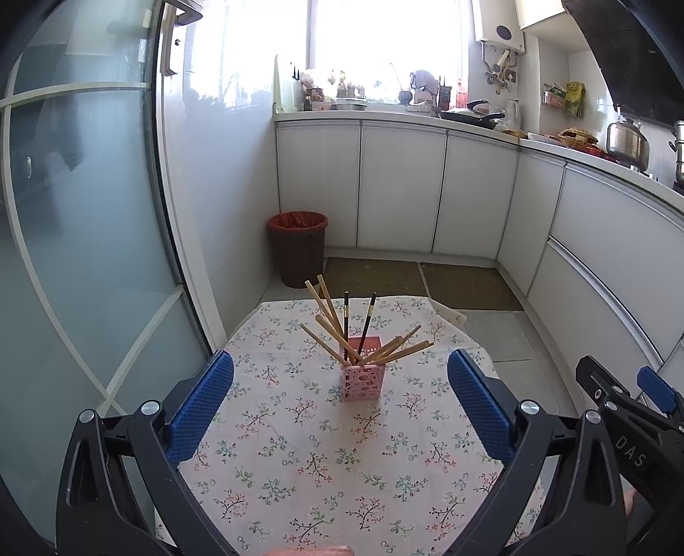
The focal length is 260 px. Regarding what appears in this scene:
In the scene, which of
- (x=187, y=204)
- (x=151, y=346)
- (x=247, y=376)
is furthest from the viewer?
(x=247, y=376)

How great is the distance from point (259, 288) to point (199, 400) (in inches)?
42.53

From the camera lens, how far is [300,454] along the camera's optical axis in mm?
351

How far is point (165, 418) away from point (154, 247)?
0.394m

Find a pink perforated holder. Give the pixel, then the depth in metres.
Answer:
[361,377], 0.413 metres

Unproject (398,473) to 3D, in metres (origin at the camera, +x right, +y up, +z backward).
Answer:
(0.088, -0.300, -0.322)

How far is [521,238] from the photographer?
1038mm

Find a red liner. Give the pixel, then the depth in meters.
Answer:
(299,221), 1.232 meters

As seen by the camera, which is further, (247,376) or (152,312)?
(247,376)

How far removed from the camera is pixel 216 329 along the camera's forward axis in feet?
1.786

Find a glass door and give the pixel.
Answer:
(77,223)

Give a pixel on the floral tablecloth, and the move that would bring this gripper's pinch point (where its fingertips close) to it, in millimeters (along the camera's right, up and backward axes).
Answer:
[325, 466], offset (-26, -256, -204)

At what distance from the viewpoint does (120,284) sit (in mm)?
273

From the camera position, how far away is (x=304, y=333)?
594 mm

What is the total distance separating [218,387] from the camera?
9.3 cm

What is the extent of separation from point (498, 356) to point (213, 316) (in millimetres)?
942

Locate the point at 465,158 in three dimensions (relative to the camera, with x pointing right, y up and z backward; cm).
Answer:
(57.9, 56.8, -105.1)

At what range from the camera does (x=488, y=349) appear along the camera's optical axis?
87.0cm

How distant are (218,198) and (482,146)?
45.17 inches

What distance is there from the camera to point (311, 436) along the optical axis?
382 mm

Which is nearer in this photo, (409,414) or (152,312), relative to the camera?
(152,312)
